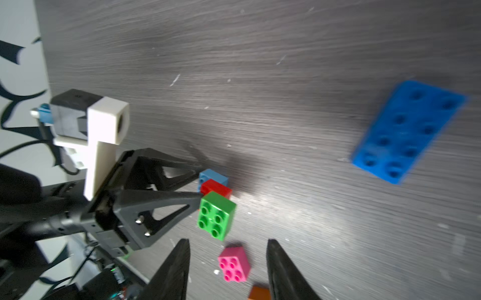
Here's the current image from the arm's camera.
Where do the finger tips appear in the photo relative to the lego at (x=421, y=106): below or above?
Below.
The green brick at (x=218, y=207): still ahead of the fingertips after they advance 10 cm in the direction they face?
No.
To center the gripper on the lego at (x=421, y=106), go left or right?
Right.
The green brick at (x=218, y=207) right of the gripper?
No.
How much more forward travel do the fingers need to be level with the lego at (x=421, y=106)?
49 mm.
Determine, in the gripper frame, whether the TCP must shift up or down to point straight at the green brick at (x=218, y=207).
Down.
